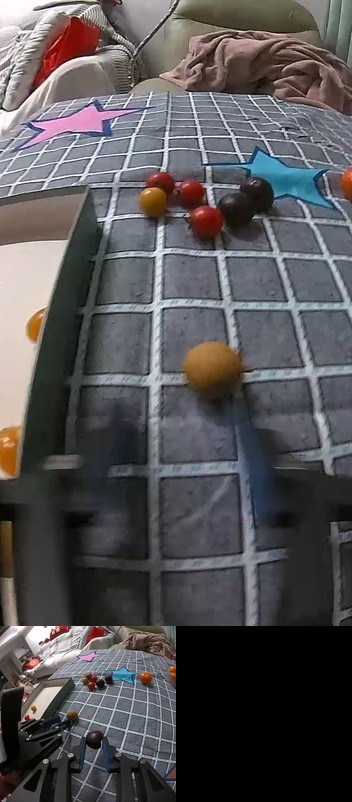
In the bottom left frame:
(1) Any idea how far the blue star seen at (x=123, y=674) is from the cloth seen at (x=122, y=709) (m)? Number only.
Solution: 0.143
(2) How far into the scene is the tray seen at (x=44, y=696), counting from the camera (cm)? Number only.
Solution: 31.4
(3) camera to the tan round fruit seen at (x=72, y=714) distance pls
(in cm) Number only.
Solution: 18.7
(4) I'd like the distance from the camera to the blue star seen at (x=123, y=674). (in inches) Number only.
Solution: 9.4
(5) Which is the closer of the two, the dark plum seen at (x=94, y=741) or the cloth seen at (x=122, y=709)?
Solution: dark plum
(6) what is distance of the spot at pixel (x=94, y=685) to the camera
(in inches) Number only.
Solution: 9.5
